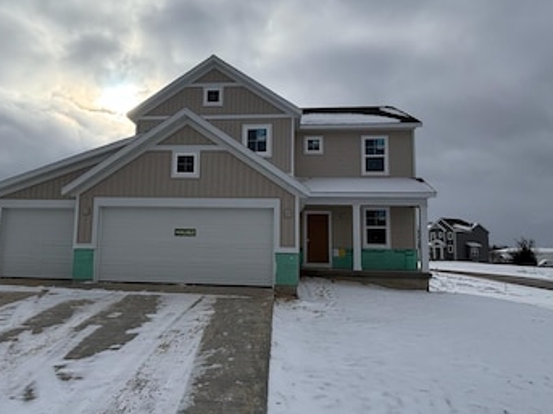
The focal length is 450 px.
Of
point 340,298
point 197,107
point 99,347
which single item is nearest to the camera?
point 99,347

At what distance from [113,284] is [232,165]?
4841 millimetres

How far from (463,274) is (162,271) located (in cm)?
2395

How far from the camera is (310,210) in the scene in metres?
18.2

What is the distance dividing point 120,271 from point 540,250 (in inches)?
2550

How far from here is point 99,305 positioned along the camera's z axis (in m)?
9.72

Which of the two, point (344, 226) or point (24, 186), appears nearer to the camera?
point (24, 186)

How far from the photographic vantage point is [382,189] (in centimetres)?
1692

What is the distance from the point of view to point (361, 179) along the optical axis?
18.7 metres

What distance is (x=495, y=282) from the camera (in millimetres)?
24501

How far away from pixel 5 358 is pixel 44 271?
864 cm

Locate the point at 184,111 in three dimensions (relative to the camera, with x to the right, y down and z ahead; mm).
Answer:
(-2734, -2810, 13166)

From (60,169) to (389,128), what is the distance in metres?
12.7

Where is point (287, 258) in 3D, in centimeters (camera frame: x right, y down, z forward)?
(28, 145, 1285)

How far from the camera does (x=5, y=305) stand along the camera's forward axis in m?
9.38

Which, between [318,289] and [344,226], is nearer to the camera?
[318,289]

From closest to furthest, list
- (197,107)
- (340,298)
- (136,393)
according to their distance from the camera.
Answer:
(136,393) < (340,298) < (197,107)

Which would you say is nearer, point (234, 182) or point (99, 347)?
point (99, 347)

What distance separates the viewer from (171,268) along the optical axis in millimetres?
13128

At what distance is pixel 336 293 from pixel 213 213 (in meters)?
4.32

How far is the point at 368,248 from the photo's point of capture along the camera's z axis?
18.0 meters

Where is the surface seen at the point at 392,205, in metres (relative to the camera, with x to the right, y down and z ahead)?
(4.24, -0.07, 17.28)

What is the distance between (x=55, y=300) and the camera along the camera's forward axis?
10083 millimetres
